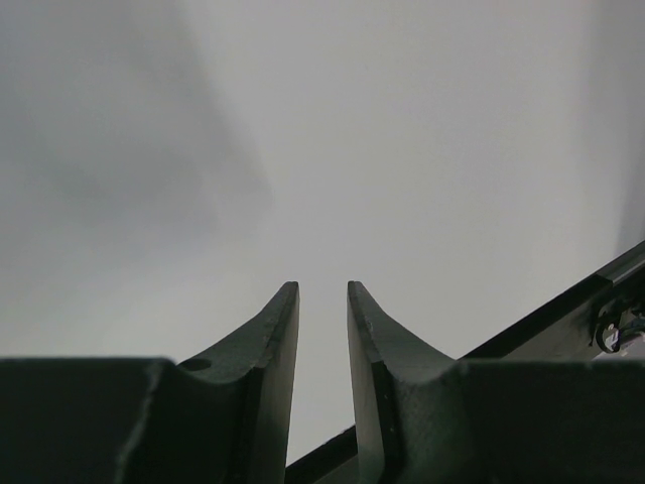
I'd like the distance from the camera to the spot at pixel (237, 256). 21.4 cm
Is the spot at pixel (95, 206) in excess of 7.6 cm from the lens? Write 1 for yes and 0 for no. 1
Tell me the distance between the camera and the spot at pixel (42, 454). 3.0 cm
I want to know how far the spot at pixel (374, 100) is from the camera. 21.4 cm
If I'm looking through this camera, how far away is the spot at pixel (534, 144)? 28.9 cm
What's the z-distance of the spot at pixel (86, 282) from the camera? 18.3 cm
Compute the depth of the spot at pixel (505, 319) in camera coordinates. 36.7 cm
